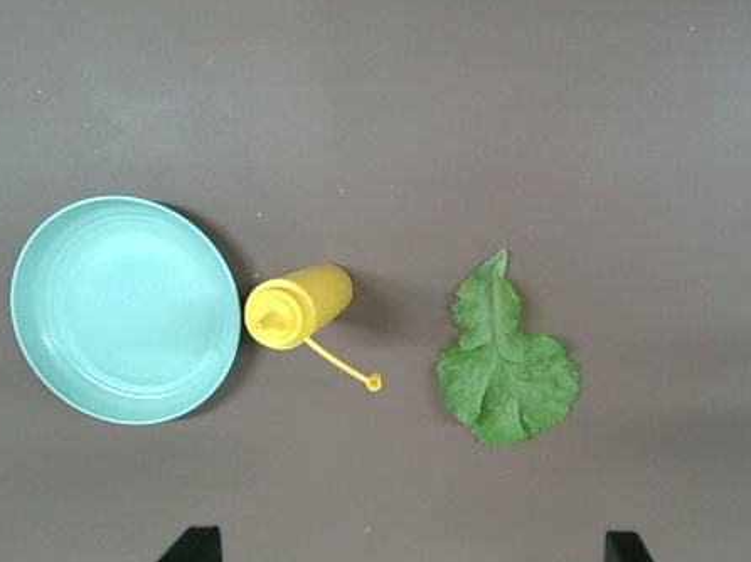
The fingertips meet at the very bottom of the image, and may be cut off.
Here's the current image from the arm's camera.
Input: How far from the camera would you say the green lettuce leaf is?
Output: About 56.5 centimetres.
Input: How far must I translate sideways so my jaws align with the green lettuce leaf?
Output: Should be 5.8 centimetres right.
